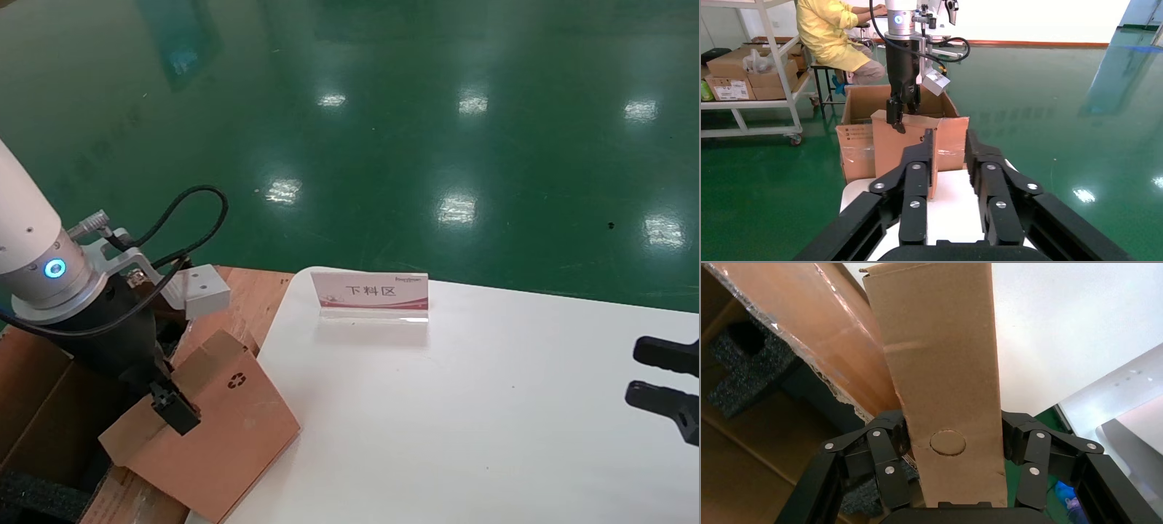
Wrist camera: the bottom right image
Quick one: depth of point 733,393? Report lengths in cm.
34.5

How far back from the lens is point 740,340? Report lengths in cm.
32.5

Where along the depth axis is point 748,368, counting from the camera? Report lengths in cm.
33.1

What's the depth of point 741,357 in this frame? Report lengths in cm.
32.4

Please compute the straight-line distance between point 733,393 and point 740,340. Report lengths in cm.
8.0

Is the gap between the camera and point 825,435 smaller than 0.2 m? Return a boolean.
False

